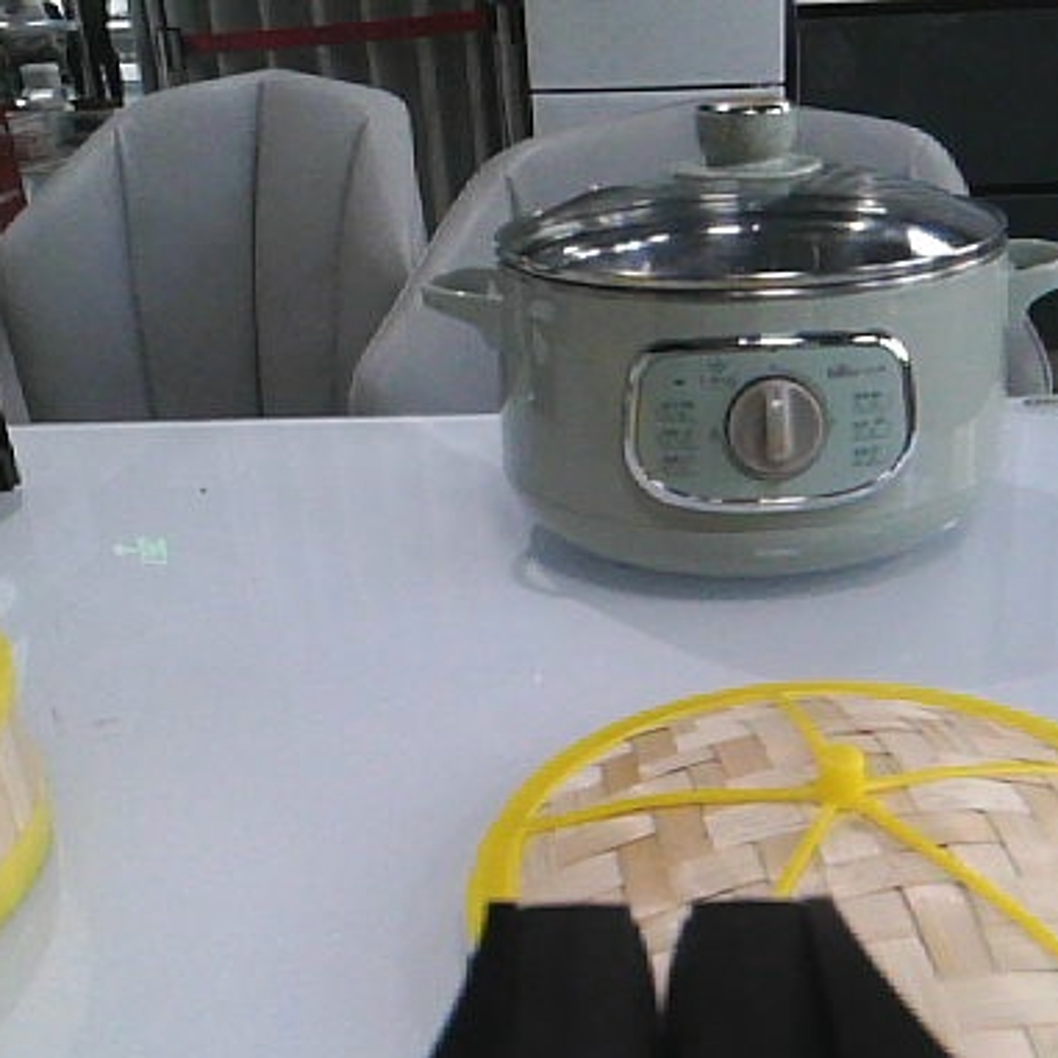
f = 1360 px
If only the left half of the picture were blacked out, would the woven bamboo lid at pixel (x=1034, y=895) be mostly blacked out too?

No.

Pulling the woven bamboo lid toward the side edge of the photo it's farthest from: left or right?

Left.

From the viewpoint of someone looking out from the camera, is the pot at pixel (x=751, y=345) on their right or left?

Right.

